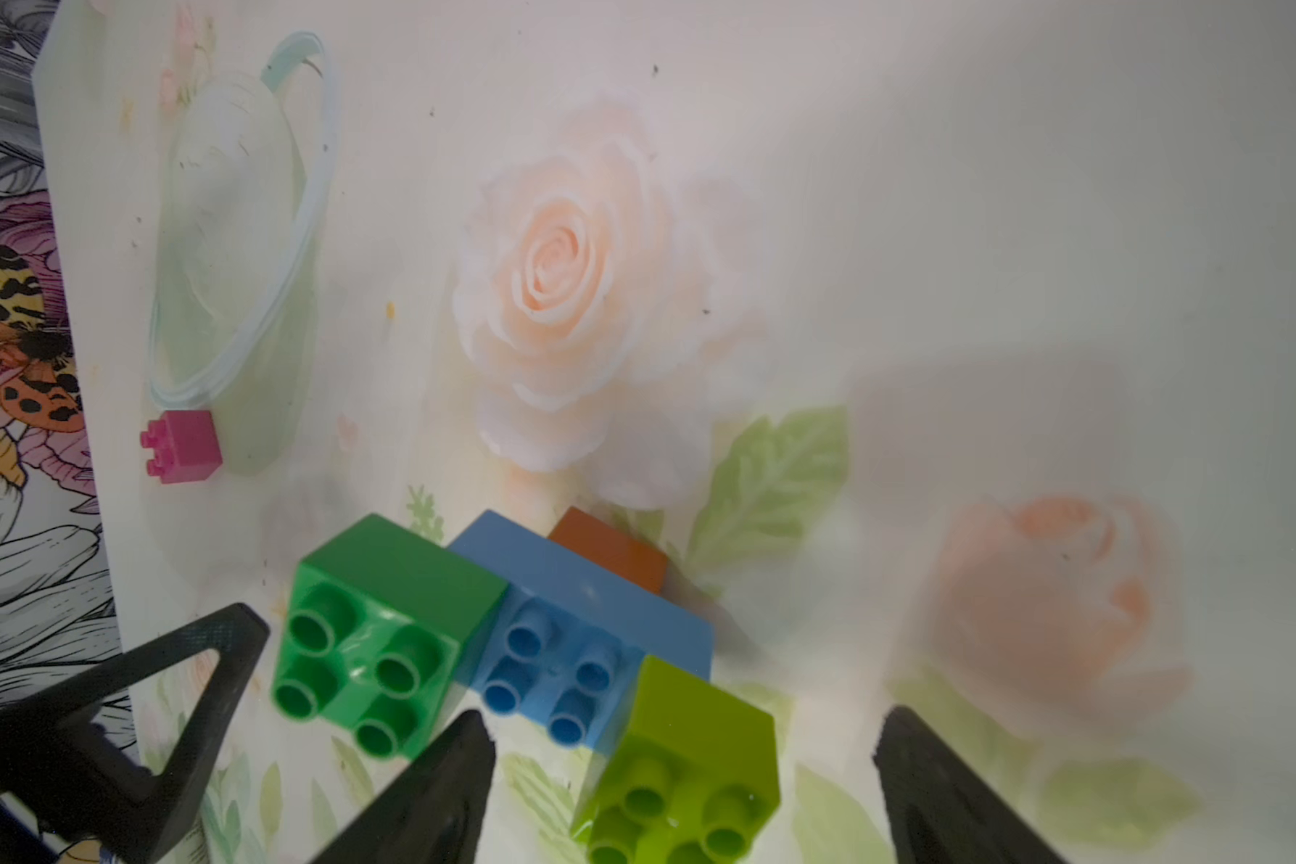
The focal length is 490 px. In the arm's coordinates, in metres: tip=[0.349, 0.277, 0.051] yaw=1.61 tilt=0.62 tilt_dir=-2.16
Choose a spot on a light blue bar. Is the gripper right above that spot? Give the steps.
Light blue bar: pixel (574, 595)
Going straight down, the gripper lands at: (686, 726)
Error right in the image ≈ -0.031 m
Error up in the image ≈ 0.017 m
Image right, in the arm's axes = (cos(yaw), sin(yaw)) = (cos(1.61), sin(1.61)) = (-0.039, 0.999)
Image up, in the arm's axes = (-sin(yaw), cos(yaw)) = (-0.999, -0.039)
Move = error right × image right + error up × image up = -0.031 × (-0.039, 0.999) + 0.017 × (-0.999, -0.039) = (-0.016, -0.032) m
Target = tip + move = (0.349, 0.277) + (-0.016, -0.032) = (0.333, 0.245) m
Distance to move = √((-0.016)² + (-0.032)²) = 0.036 m
Lined up (within 0.02 m)? 0.036 ≥ 0.02, so no
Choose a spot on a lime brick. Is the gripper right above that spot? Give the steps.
Lime brick: pixel (695, 739)
Going straight down, the gripper lands at: (686, 726)
Error right in the image ≈ 0.005 m
Error up in the image ≈ 0.003 m
Image right, in the arm's axes = (cos(yaw), sin(yaw)) = (cos(1.61), sin(1.61)) = (-0.039, 0.999)
Image up, in the arm's axes = (-sin(yaw), cos(yaw)) = (-0.999, -0.039)
Move = error right × image right + error up × image up = 0.005 × (-0.039, 0.999) + 0.003 × (-0.999, -0.039) = (-0.003, 0.005) m
Target = tip + move = (0.349, 0.277) + (-0.003, 0.005) = (0.346, 0.282) m
Distance to move = √((-0.003)² + 0.005²) = 0.006 m
Lined up (within 0.02 m)? 0.006 < 0.02, so yes
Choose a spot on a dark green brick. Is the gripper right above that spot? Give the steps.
Dark green brick: pixel (376, 595)
Going straight down, the gripper lands at: (686, 726)
Error right in the image ≈ -0.050 m
Error up in the image ≈ 0.025 m
Image right, in the arm's axes = (cos(yaw), sin(yaw)) = (cos(1.61), sin(1.61)) = (-0.039, 0.999)
Image up, in the arm's axes = (-sin(yaw), cos(yaw)) = (-0.999, -0.039)
Move = error right × image right + error up × image up = -0.050 × (-0.039, 0.999) + 0.025 × (-0.999, -0.039) = (-0.023, -0.051) m
Target = tip + move = (0.349, 0.277) + (-0.023, -0.051) = (0.326, 0.226) m
Distance to move = √((-0.023)² + (-0.051)²) = 0.056 m
Lined up (within 0.02 m)? 0.056 ≥ 0.02, so no
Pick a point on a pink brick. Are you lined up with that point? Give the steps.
Pink brick: pixel (184, 447)
Going straight down, the gripper lands at: (686, 726)
Error right in the image ≈ -0.337 m
Error up in the image ≈ 0.028 m
Image right, in the arm's axes = (cos(yaw), sin(yaw)) = (cos(1.61), sin(1.61)) = (-0.039, 0.999)
Image up, in the arm's axes = (-sin(yaw), cos(yaw)) = (-0.999, -0.039)
Move = error right × image right + error up × image up = -0.337 × (-0.039, 0.999) + 0.028 × (-0.999, -0.039) = (-0.015, -0.338) m
Target = tip + move = (0.349, 0.277) + (-0.015, -0.338) = (0.334, -0.061) m
Distance to move = √((-0.015)² + (-0.338)²) = 0.338 m
Lined up (within 0.02 m)? 0.338 ≥ 0.02, so no
